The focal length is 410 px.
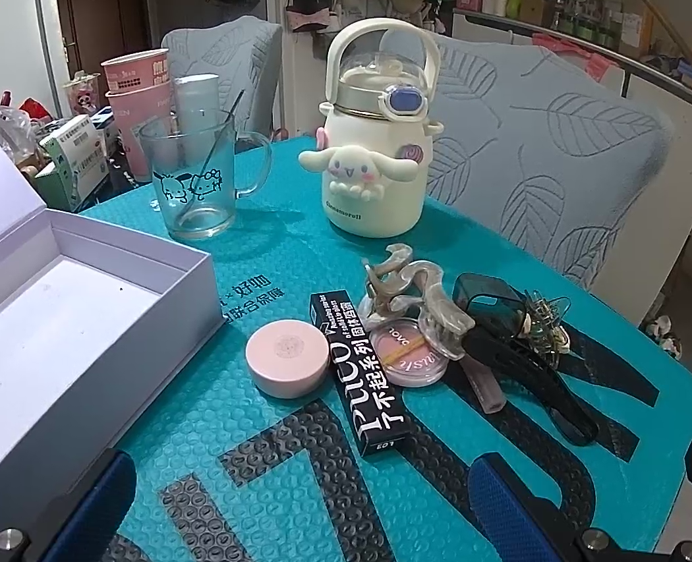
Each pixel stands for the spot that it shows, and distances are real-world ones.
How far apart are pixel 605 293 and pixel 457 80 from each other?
50.83 inches

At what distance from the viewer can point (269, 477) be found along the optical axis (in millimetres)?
190

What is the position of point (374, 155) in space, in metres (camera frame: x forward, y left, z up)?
(0.302, -0.023, 0.097)

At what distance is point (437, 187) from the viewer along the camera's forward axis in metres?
0.545

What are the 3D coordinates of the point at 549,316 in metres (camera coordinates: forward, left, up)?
(0.259, -0.145, -0.021)

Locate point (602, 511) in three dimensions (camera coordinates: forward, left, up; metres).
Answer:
(0.172, -0.156, -0.125)

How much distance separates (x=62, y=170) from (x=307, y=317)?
13.88 inches

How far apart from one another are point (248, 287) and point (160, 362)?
10.5cm

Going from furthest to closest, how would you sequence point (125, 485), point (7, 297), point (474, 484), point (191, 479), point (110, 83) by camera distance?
point (110, 83)
point (7, 297)
point (191, 479)
point (474, 484)
point (125, 485)

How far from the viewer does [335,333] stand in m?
0.251

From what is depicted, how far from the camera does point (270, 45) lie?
56.3cm

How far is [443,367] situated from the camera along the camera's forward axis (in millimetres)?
245

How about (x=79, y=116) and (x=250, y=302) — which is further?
(x=79, y=116)

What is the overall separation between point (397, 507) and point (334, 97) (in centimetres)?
29.4

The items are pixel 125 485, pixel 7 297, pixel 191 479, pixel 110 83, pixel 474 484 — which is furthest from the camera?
pixel 110 83

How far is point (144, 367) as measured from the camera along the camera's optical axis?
20.9 cm

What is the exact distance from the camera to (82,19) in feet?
8.172

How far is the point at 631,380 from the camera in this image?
0.813 ft

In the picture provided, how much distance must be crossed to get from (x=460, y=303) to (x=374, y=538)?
0.531 ft

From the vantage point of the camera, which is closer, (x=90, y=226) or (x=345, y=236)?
(x=90, y=226)

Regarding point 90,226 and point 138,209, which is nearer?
point 90,226

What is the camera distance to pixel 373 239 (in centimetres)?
37.6

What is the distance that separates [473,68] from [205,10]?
2.639m
